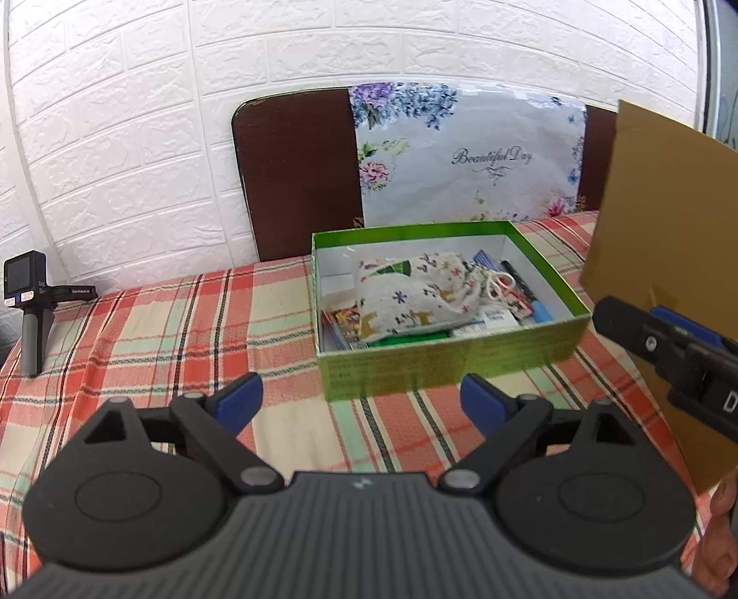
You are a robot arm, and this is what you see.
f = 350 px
<question>The white drawstring pouch at (411, 290) nearer to the lens than the white brick-pattern wall at (139, 114)? Write 1 for yes and 0 for no.</question>
<answer>1</answer>
<question>What's the distance between the dark brown board at (295, 174) and the open green cardboard box at (443, 364) in metres? Tell me briefly.</question>
<answer>approx 0.321m</answer>
<question>What depth would a depth sensor at the camera report for the open green cardboard box at (443, 364) in metres? Tell me briefly.</question>
<answer>Its depth is about 0.285m.</answer>
